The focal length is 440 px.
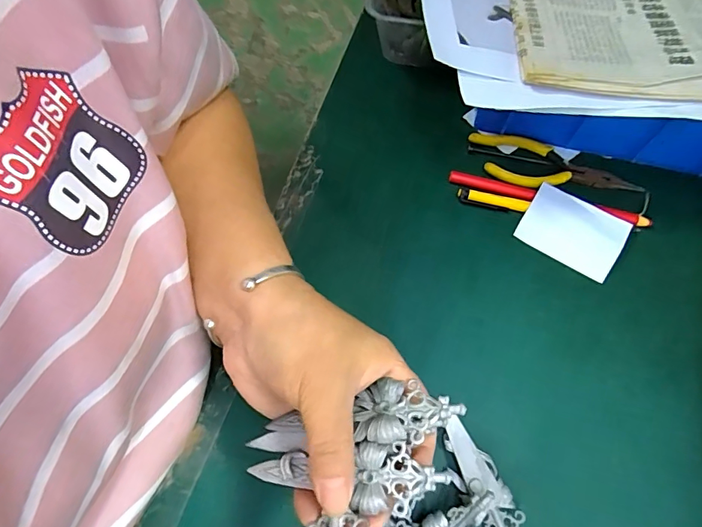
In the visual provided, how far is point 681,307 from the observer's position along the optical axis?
330 mm

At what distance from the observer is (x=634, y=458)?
11.23 inches

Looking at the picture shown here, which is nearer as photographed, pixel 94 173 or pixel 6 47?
pixel 6 47

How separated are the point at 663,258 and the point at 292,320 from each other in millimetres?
306

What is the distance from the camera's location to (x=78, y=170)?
176 millimetres

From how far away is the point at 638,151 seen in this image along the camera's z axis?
356mm

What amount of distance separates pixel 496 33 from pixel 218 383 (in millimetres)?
305

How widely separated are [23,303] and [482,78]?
0.272m

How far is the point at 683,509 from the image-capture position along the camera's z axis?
276 millimetres

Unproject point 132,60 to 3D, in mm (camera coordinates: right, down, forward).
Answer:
(-93, -87, 189)

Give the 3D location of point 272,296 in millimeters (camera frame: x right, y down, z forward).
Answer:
(-37, 15, 210)

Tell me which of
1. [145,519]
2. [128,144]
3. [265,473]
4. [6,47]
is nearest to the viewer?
[6,47]

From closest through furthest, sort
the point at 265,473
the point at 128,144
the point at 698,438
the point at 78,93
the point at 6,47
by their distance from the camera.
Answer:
the point at 6,47
the point at 78,93
the point at 128,144
the point at 265,473
the point at 698,438

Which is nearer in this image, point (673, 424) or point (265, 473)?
point (265, 473)

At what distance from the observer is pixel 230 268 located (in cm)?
22.2

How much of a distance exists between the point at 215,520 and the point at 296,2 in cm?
182.2

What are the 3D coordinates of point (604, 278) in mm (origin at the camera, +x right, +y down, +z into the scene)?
(191, 11, 334)

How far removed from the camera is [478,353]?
31.0 centimetres

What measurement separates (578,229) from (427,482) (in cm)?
23.6

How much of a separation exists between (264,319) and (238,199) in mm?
80

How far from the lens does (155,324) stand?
231mm

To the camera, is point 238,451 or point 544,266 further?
point 544,266

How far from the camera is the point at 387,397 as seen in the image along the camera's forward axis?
0.692 feet
